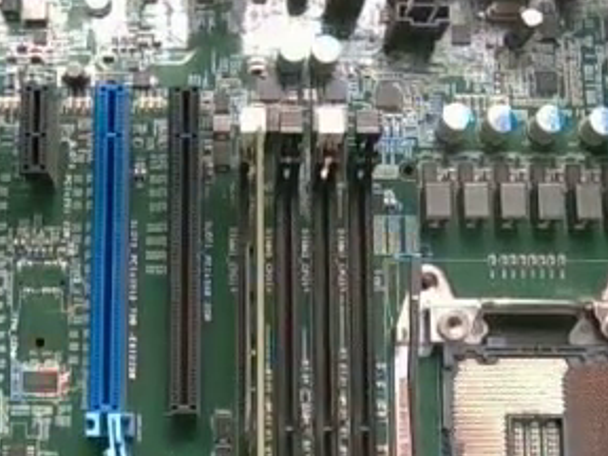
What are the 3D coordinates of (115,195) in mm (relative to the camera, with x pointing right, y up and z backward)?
(-51, 9, -225)

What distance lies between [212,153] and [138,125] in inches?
0.90

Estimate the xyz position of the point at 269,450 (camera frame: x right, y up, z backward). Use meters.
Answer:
(-0.009, -0.060, -0.218)

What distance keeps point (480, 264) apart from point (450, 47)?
6.5cm

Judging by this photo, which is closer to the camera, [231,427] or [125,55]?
[231,427]

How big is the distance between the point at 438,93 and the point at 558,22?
4.2 centimetres

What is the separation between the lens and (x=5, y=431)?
0.702 ft

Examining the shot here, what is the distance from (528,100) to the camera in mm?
254

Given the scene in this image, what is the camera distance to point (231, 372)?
224 millimetres

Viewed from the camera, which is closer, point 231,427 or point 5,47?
point 231,427

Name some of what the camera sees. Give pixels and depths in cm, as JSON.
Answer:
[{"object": "empty processor socket", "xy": [530, 438], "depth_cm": 22.8}, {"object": "ram", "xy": [258, 357], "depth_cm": 22.3}]

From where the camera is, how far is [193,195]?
0.231 metres

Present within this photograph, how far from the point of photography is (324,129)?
22.5 centimetres

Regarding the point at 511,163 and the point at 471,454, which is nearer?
the point at 471,454

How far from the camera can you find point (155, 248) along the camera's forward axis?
0.759ft

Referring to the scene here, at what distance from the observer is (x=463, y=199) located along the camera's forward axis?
23.8cm

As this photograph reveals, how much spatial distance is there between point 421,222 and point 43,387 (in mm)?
115

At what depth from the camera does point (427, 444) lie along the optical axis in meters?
0.225
